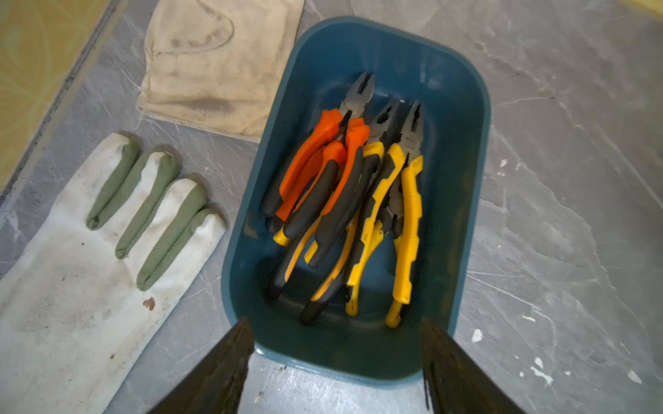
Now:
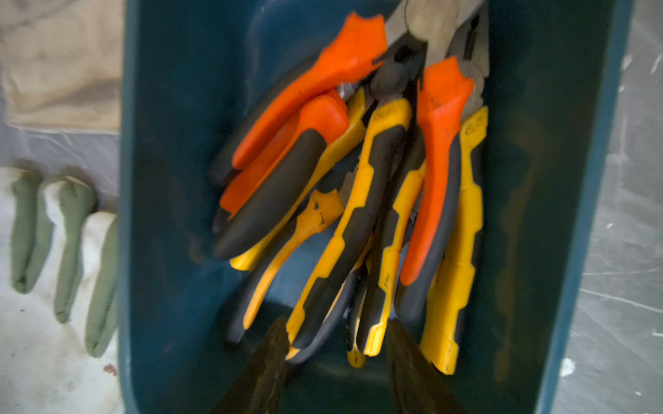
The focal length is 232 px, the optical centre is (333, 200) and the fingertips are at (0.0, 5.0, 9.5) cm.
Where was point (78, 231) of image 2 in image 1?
[164, 188]
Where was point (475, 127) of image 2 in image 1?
[417, 164]
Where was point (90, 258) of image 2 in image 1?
[166, 209]
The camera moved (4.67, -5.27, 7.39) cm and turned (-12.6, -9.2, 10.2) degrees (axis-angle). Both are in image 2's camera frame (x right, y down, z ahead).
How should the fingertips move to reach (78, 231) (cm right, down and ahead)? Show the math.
Same point in image 1: (164, 188)
Lens distortion: small
Without the rotation = (164, 188) rotated by (12.6, 9.2, -10.2) degrees = (209, 165)
Parallax in x = 209 - 78 = 131 px
Pixels from centre = 209 - 333 = -124 px
Depth = (focal length × move right - pixels from centre × move ahead) / parallax = (232 × 4.67 - (-124) × 7.39) / 131 = (1083.44 - (-916.36)) / 131 = 1999.8 / 131 = 15.3 cm
Right of the camera = (x - centre x) × depth / focal length = (78 - 333) × 15.3 / 232 = -16.8 cm
Down from the camera = (y - centre y) × depth / focal length = (231 - 200) × 15.3 / 232 = 2.0 cm
From the fingertips = (right, down, depth) - fingertips = (-16.8, 2.0, 15.3) - (0.0, 5.0, 9.5) = (-16.8, -3.0, 5.8) cm
Between the fingers? no
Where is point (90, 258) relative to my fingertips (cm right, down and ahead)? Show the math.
Same point in image 1: (166, 209)
Lens distortion: small
Without the rotation = (166, 209) rotated by (12.6, 9.2, -10.2) degrees = (216, 183)
Parallax in x = 216 - 90 = 126 px
Pixels from centre = 216 - 333 = -117 px
Depth = (focal length × move right - pixels from centre × move ahead) / parallax = (232 × 4.67 - (-117) × 7.39) / 126 = (1083.44 - (-864.63)) / 126 = 1948.07 / 126 = 15.5 cm
Right of the camera ≈ -16.3 cm
Down from the camera ≈ 3.7 cm
From the fingertips = (right, down, depth) - fingertips = (-16.3, 3.7, 15.5) - (0.0, 5.0, 9.5) = (-16.3, -1.3, 6.0) cm
Between the fingers? no
